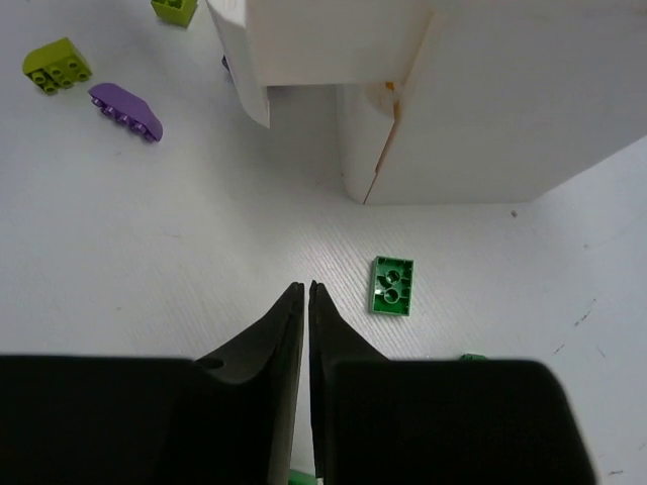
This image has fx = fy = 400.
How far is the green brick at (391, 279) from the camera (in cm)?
35.0
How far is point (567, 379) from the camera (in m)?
0.343
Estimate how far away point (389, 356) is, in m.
0.342
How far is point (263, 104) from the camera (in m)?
0.204
